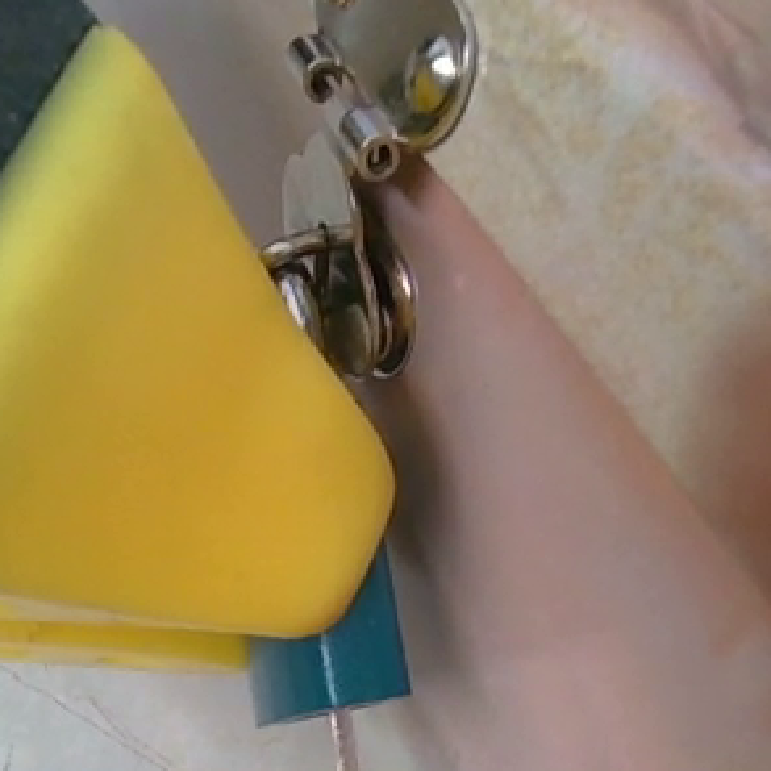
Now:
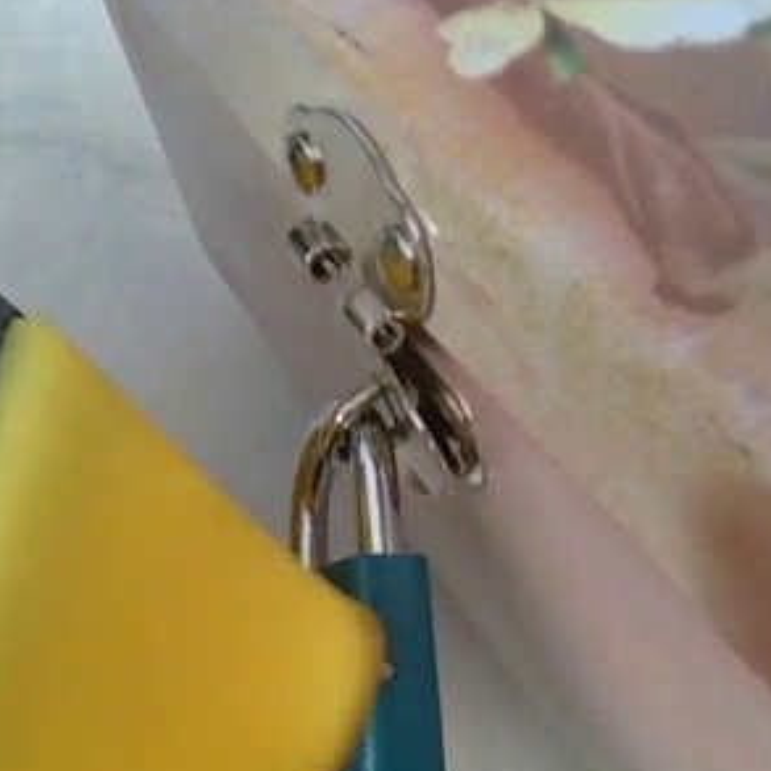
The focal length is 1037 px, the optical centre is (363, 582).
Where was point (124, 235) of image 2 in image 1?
hidden
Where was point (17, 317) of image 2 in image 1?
moved
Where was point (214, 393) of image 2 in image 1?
hidden
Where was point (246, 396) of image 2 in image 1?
hidden
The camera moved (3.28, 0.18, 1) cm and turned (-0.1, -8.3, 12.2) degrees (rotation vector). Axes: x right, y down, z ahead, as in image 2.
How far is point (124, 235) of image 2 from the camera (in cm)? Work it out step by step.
In image 1: hidden, so can't triangulate
Depth by eye ≈ 25.9 cm
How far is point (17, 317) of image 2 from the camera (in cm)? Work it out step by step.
In image 1: it moved, so can't triangulate
Depth by eye ≈ 6.7 cm
